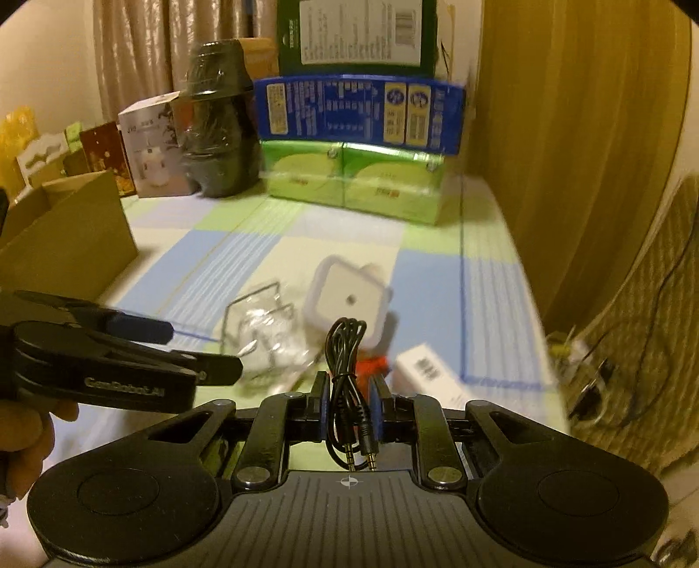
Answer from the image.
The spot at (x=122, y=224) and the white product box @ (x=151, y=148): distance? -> Looks like 20.8 cm.
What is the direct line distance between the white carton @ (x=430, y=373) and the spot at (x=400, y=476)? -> It's about 15.5 cm.
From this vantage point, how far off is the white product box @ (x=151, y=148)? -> Maybe 44.9 cm.
